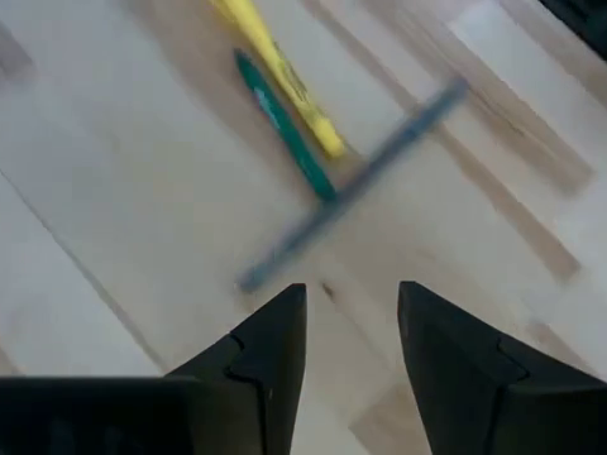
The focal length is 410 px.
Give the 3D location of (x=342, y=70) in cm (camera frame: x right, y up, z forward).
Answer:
(2.0, 8.2, 21.2)

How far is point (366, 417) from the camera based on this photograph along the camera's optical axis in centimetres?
17.4

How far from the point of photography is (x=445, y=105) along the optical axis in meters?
0.21

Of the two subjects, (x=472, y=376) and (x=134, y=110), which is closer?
(x=472, y=376)

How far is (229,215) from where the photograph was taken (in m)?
0.19

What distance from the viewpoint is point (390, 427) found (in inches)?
6.84

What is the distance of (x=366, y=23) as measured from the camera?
0.22 m

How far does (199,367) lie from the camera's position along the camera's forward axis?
0.207 ft

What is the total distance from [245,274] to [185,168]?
59 millimetres

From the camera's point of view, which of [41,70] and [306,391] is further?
[41,70]

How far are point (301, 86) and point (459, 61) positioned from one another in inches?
3.47

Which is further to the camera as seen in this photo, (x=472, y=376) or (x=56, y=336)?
(x=56, y=336)

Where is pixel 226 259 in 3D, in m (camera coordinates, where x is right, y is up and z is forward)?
(-0.035, -0.015, 0.188)

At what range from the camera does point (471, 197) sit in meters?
0.20

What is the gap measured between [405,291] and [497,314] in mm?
111

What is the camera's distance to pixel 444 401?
0.249 ft

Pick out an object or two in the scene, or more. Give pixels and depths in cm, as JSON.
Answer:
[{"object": "grey pen", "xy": [352, 183], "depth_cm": 19.8}, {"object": "green pen", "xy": [283, 127], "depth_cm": 19.9}, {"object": "yellow highlighter", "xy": [277, 70], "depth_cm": 20.1}]

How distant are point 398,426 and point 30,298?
0.558 feet
